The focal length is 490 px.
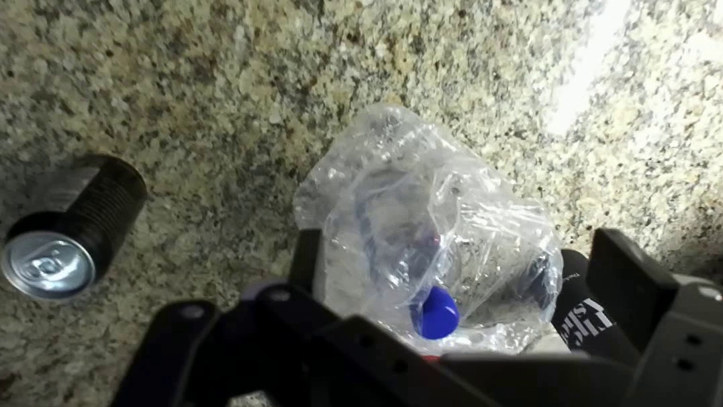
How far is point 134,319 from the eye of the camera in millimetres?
495

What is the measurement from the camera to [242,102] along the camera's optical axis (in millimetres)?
409

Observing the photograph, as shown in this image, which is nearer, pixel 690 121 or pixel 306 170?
pixel 306 170

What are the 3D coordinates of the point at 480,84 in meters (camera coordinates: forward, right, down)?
(0.429, 0.104, -0.105)

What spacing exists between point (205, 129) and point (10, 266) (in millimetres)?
169

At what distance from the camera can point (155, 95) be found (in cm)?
39.6

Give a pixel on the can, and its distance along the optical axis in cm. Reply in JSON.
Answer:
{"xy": [106, 206], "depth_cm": 35.5}

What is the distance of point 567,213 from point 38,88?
1.607 feet

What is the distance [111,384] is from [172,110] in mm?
270

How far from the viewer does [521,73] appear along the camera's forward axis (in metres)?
0.430

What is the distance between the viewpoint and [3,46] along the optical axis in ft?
1.200

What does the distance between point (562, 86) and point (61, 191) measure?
414 millimetres

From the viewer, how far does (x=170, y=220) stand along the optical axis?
45.0 cm

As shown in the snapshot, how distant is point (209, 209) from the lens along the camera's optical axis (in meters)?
0.450

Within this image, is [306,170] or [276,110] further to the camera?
[306,170]

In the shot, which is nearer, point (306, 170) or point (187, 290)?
point (306, 170)

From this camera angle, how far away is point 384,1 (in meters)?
0.386

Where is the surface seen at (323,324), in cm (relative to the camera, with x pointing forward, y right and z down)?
(10.1, -0.8, 2.5)
